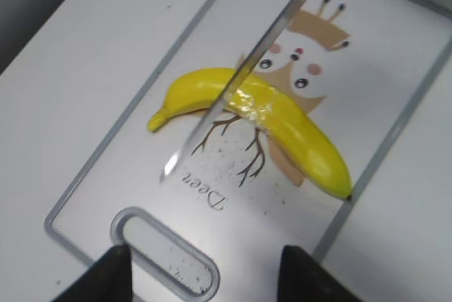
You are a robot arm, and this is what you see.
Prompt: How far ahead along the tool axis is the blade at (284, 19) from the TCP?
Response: 30.1 cm.

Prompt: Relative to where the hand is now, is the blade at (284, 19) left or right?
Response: Right.

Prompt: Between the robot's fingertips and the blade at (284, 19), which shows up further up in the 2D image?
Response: The blade at (284, 19).

